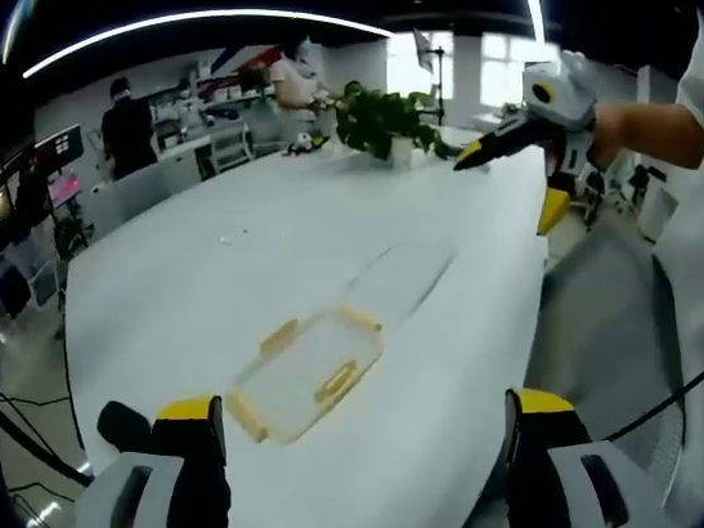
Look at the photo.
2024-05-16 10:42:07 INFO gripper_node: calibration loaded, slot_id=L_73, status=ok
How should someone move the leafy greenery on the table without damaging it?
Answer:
Lift it by its pale container with steady support from below, rather than pulling on the leaves.
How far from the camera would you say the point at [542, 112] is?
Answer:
212 mm
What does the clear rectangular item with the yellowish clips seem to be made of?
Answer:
It looks like it is made of plastic.
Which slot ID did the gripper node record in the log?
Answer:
The gripper node recorded slot ID L_73.
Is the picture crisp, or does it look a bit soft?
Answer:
It looks soft and somewhat blurry, especially toward the background.
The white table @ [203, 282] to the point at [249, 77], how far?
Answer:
4063 mm
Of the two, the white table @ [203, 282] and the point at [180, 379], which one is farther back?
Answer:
the white table @ [203, 282]
